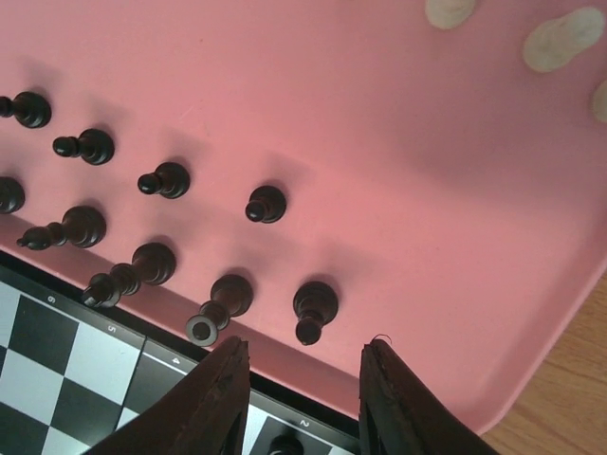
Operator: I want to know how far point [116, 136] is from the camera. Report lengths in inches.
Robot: 6.4 inches
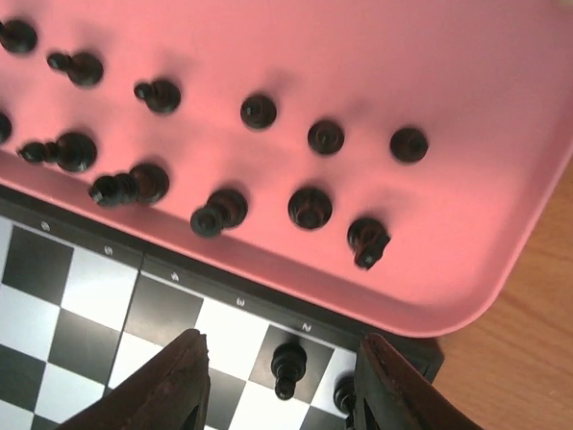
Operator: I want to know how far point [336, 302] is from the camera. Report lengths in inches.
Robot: 6.6 inches
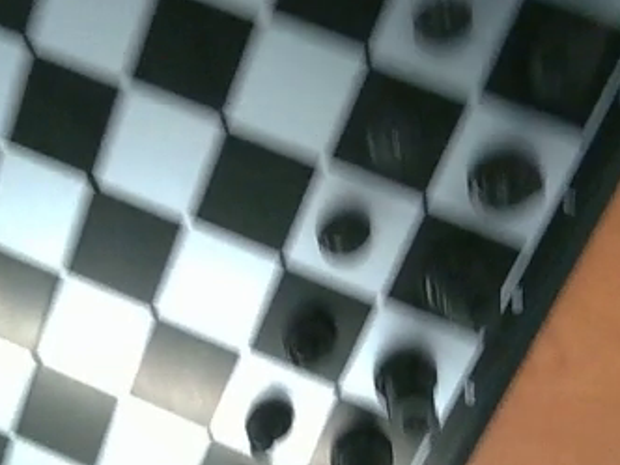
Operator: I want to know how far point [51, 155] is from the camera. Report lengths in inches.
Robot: 8.8 inches
